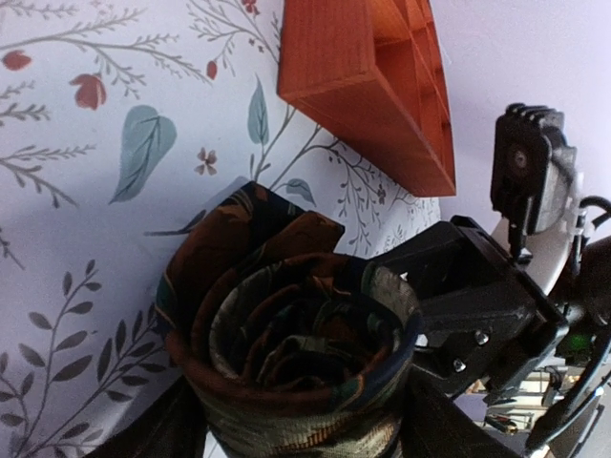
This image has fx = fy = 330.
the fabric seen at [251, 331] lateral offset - Left: 0.015 meters
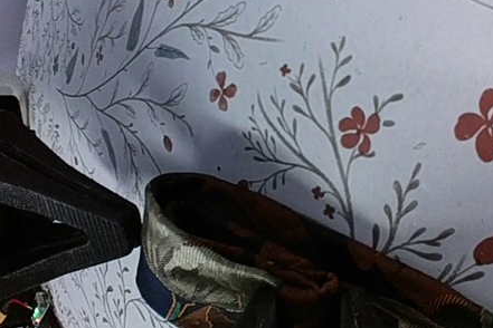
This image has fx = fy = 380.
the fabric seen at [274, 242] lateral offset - Left: 0.010 meters
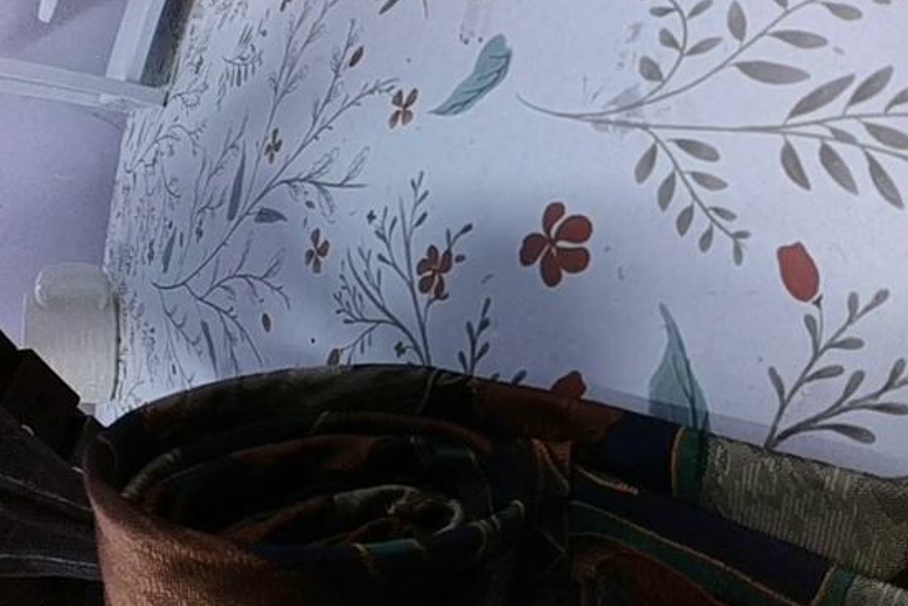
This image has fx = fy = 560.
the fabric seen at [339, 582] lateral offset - Left: 0.024 meters
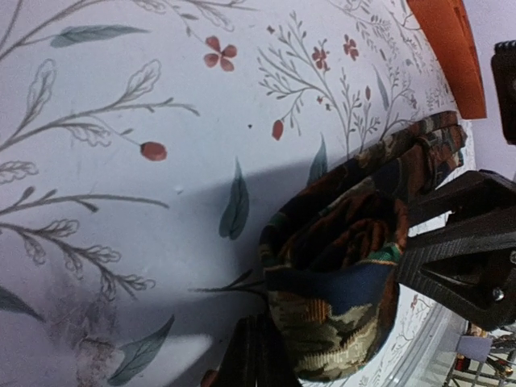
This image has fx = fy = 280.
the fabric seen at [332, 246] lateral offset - Right: 0.024 meters
